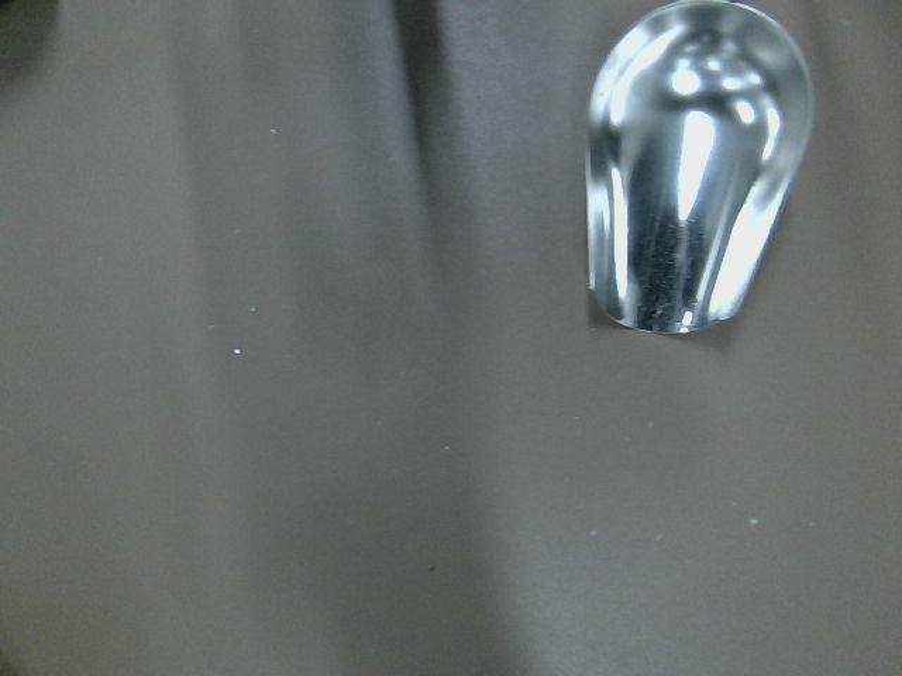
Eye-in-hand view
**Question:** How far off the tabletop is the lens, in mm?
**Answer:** 328mm

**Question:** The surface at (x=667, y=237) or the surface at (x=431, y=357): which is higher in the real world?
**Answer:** The surface at (x=667, y=237)

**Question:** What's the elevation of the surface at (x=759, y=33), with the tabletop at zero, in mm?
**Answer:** 47mm

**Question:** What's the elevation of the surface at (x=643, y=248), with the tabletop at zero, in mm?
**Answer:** 24mm

